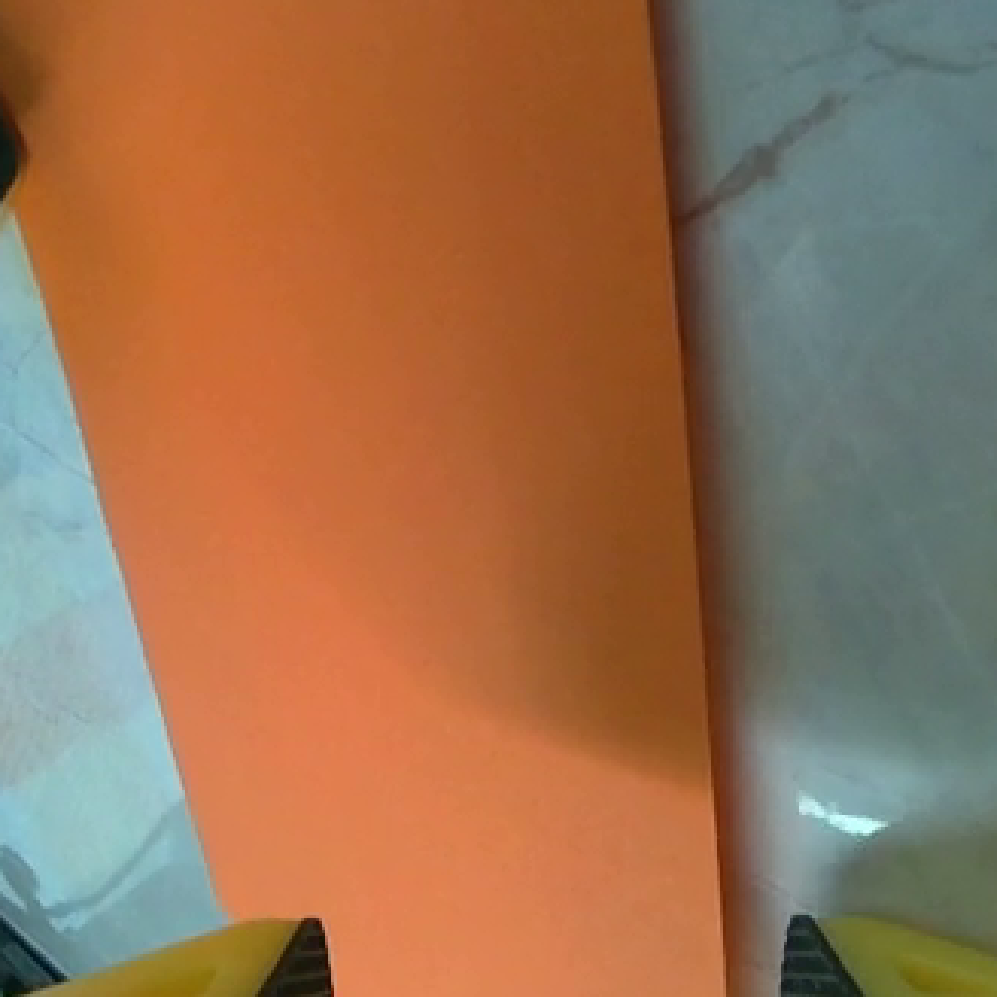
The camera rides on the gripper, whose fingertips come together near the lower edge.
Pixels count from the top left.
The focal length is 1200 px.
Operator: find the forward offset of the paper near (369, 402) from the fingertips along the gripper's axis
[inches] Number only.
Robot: 1.1
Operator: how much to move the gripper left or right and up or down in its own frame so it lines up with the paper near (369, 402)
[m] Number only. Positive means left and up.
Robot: [+0.016, +0.037]
